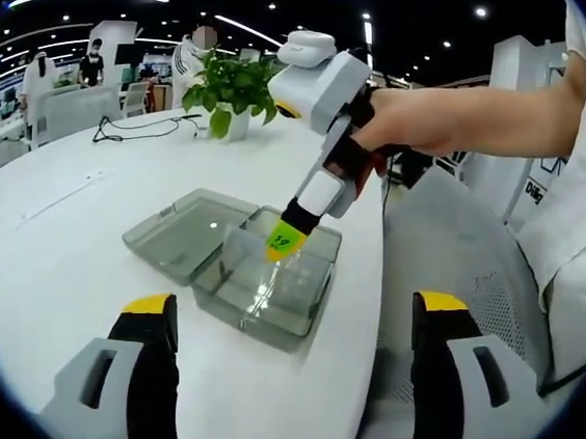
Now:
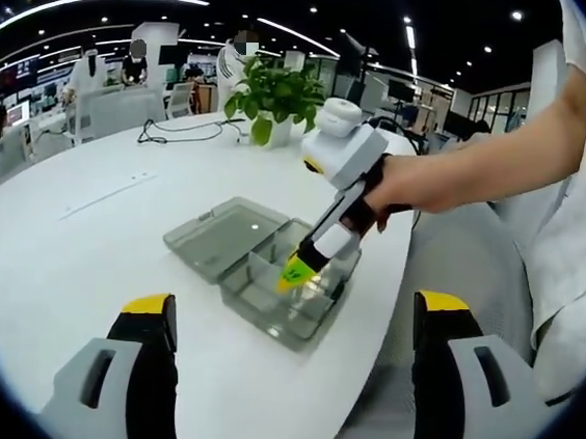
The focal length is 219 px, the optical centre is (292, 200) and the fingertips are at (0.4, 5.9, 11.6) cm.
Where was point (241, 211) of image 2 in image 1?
[205, 203]
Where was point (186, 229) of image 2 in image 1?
[147, 227]
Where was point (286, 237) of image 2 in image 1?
[258, 225]
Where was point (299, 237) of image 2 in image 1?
[273, 222]
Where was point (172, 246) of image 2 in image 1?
[133, 246]
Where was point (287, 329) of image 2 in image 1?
[276, 327]
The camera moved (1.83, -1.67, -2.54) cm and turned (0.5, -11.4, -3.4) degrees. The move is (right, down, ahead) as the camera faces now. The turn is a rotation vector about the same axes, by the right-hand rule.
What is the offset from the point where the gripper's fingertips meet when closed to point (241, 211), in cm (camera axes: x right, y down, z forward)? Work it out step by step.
Match in image 1: (205, 203)
Lens distortion: too large to triangulate
Estimated depth ~ 36.6 cm
Right of the camera ~ -8.7 cm
Down from the camera ~ 1.9 cm
From the fingertips = (right, down, depth) - fingertips = (-8.7, 1.9, 36.6) - (0.4, 5.9, 11.6) = (-9.1, -4.0, 25.0) cm
Is that point where the fingertips would close? no
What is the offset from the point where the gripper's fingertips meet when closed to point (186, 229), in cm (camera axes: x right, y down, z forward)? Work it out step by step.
Match in image 1: (147, 227)
Lens distortion: too large to triangulate
Estimated depth ~ 29.5 cm
Right of the camera ~ -15.6 cm
Down from the camera ~ 4.4 cm
From the fingertips = (right, down, depth) - fingertips = (-15.6, 4.4, 29.5) - (0.4, 5.9, 11.6) = (-16.0, -1.5, 17.9) cm
Is that point where the fingertips would close? no
